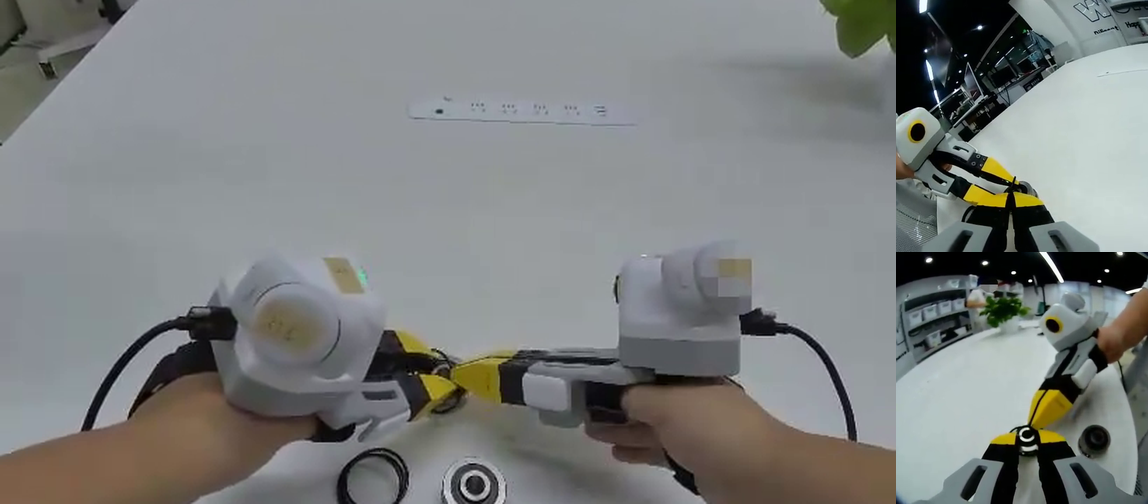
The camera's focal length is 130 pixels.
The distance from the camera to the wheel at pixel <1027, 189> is 5.0 in.
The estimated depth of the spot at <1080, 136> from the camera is 6.9 in.
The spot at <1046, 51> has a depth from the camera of 78.9 in.
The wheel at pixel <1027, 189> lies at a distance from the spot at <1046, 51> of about 95.2 in.
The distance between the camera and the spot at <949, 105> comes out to 147.8 in.
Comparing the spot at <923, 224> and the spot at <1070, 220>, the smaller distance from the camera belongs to the spot at <1070, 220>.
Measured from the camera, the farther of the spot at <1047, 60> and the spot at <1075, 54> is the spot at <1047, 60>.
